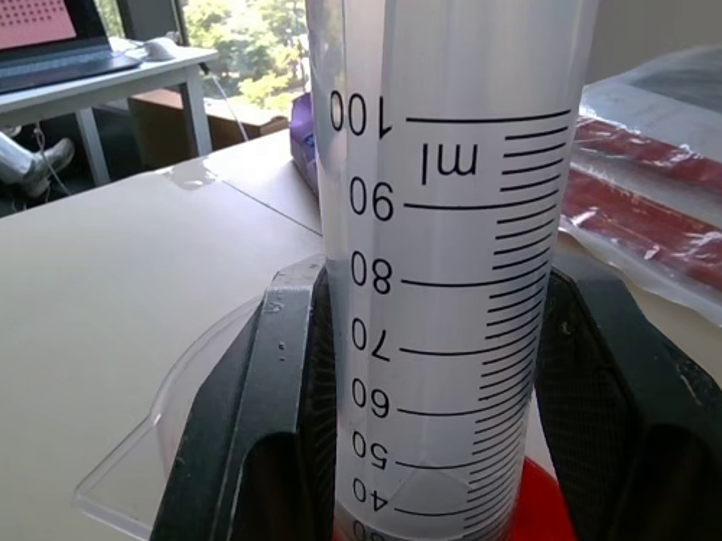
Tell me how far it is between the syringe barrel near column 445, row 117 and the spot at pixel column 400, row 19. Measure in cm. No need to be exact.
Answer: 1
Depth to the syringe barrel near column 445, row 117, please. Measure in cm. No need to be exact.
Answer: 6
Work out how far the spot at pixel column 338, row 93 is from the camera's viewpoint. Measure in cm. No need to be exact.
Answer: 7
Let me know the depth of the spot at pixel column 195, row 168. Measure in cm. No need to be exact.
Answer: 55
